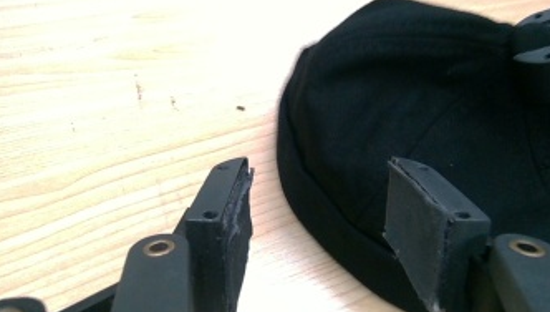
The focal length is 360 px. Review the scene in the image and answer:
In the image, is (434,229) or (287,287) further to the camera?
(287,287)

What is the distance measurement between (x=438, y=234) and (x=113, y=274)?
0.151 meters

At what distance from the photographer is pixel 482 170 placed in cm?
15.9

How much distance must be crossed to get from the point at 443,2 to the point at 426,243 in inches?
14.04

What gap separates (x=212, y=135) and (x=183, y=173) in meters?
0.034

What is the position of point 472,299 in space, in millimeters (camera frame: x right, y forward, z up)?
(39, 69, -29)

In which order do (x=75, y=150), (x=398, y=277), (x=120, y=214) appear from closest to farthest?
(x=398, y=277) < (x=120, y=214) < (x=75, y=150)

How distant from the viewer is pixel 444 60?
156mm

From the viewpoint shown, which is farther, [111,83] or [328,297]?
[111,83]

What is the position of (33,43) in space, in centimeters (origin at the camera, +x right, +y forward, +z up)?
(-18.6, 28.1, 8.6)

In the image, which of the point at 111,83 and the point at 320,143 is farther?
the point at 111,83

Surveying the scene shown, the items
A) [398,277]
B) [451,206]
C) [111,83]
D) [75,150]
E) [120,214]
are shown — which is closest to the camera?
[451,206]

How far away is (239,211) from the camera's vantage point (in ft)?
0.285

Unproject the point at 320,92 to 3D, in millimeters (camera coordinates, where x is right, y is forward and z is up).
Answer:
(22, 171, 30)

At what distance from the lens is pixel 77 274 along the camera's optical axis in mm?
168

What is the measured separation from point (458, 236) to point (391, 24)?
0.121 metres

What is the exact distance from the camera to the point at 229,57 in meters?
0.283

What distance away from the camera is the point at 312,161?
174mm

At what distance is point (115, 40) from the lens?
0.290 meters

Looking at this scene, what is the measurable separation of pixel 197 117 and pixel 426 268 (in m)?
0.189

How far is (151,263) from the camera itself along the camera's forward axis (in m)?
0.064

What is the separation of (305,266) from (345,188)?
0.045 m

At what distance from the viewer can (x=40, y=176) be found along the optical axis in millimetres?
203
